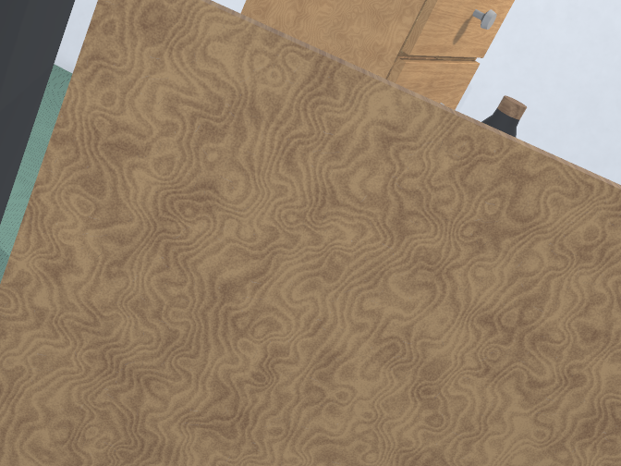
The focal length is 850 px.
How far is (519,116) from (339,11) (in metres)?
0.266

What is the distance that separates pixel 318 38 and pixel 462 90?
1.167 ft

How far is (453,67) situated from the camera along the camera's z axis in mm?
1247

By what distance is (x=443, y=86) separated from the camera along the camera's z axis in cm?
125.9

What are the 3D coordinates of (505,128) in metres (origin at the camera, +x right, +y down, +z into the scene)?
(0.227, -0.121, 0.996)

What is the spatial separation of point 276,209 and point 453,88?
594mm

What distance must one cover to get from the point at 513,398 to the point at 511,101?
1.113 feet

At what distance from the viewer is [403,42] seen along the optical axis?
1.048m

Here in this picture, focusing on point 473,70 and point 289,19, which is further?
point 473,70

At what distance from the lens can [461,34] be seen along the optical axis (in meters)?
1.191

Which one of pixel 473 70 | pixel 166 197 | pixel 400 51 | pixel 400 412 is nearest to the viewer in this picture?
pixel 166 197

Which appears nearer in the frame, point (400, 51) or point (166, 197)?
point (166, 197)

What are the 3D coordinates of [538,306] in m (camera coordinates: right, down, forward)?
(0.230, 0.074, 0.861)

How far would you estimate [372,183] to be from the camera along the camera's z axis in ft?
2.635

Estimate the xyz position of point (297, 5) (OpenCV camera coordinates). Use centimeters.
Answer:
(-1.7, -29.7, 110.2)

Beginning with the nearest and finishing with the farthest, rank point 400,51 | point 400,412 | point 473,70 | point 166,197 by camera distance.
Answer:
point 166,197 < point 400,412 < point 400,51 < point 473,70

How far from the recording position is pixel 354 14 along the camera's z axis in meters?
1.070

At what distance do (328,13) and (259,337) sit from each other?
1.475 feet

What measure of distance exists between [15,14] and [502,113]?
3.339 ft

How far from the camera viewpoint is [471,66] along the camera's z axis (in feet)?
4.362

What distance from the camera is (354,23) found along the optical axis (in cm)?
107.2

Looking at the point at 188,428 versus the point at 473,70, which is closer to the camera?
the point at 188,428

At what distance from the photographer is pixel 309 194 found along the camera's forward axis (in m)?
0.807
